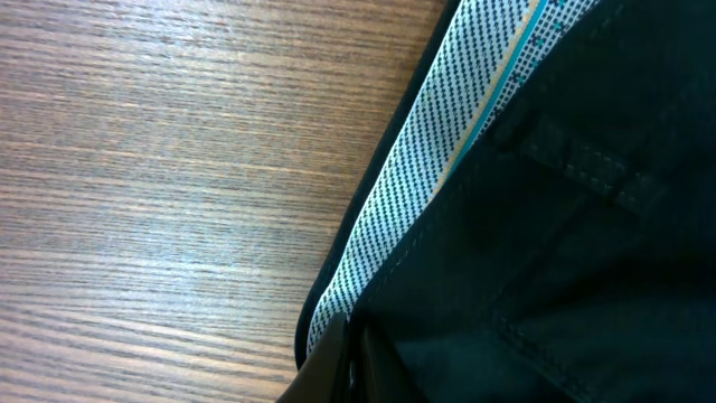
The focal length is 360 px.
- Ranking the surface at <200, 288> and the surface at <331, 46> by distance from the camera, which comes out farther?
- The surface at <200, 288>.
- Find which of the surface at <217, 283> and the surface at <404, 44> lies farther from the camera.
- The surface at <217, 283>.
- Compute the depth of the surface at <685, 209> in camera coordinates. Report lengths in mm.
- 113 millimeters.
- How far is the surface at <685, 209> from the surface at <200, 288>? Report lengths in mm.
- 159 millimeters.
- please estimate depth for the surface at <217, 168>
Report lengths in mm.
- 108 millimeters.
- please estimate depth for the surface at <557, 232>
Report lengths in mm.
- 114 millimeters.
